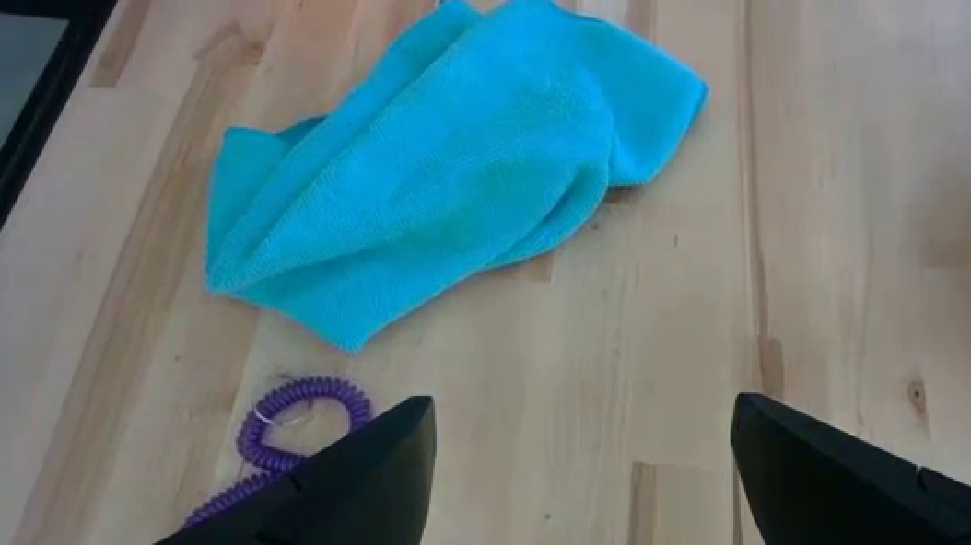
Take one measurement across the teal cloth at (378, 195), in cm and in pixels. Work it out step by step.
True span: about 24.8 cm
Edges: (214, 292), (643, 40)
Apparent span = sqrt((643 - 214)^2 + (292 - 40)^2) = 498 px
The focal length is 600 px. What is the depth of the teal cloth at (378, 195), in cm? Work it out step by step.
Depth = focal length * true span / apparent span = 600 * 24.8 / 498 = 29.9 cm
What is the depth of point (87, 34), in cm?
34.2
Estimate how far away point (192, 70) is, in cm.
33.3
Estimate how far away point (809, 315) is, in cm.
28.3
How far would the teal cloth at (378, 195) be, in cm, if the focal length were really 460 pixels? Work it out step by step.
Depth = focal length * true span / apparent span = 460 * 24.8 / 498 = 22.9 cm
